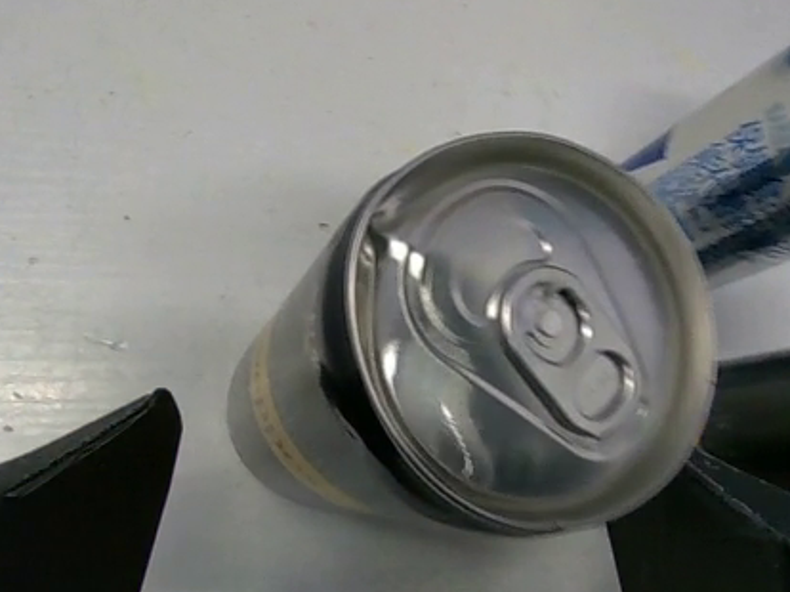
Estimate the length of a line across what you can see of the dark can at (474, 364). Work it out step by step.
True size ≈ 5.4 cm
Endpoints: (453, 524), (505, 134)
Apparent size = √((505 − 453)² + (524 − 134)²) = 393 px
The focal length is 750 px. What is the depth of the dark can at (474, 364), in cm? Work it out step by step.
Distance = focal length × true size ÷ apparent size = 750 × 5.4 ÷ 393 = 10.3 cm
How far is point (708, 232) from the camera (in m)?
0.213
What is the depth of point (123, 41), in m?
0.239
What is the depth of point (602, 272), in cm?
10.7
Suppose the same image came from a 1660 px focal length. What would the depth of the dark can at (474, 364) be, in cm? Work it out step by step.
Distance = focal length × true size ÷ apparent size = 1660 × 5.4 ÷ 393 = 22.8 cm
